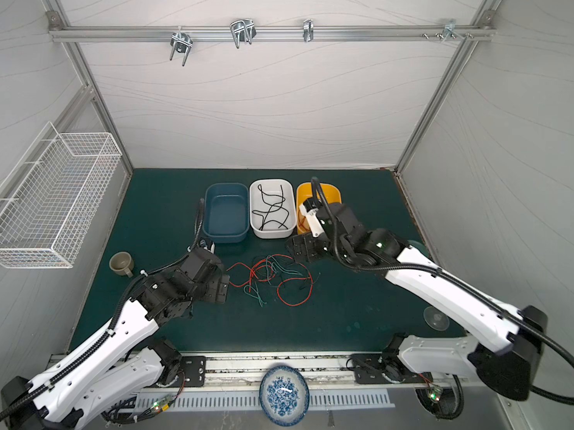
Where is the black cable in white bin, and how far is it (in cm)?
(279, 206), 109.4 cm
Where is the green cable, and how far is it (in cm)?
(253, 292), 88.5 cm
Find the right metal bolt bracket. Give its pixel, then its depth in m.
(449, 30), 0.781 m
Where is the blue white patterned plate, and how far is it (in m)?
(284, 394), 0.710 m
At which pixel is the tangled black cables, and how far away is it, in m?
(249, 308), 0.862 m
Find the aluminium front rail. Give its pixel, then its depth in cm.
(220, 370), 76.2 cm
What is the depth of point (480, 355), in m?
0.488
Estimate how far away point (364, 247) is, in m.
0.527
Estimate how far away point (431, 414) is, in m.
0.692
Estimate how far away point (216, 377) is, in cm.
74.3
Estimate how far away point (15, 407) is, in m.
0.382
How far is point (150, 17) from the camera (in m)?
0.809
